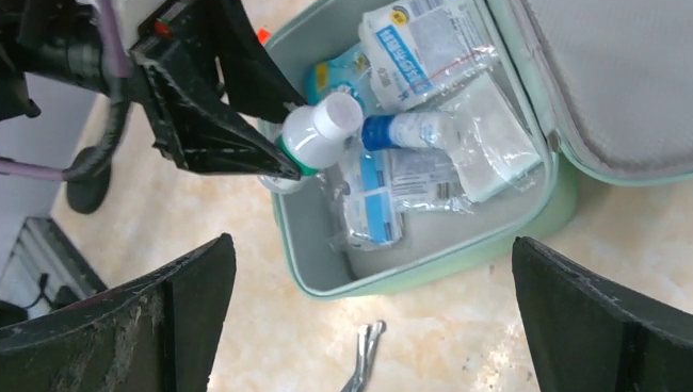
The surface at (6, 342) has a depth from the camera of 2.9in.
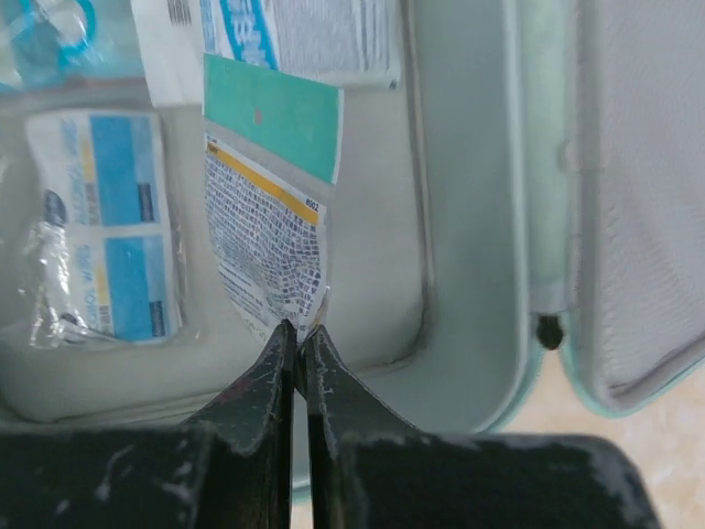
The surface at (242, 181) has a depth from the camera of 5.6in.
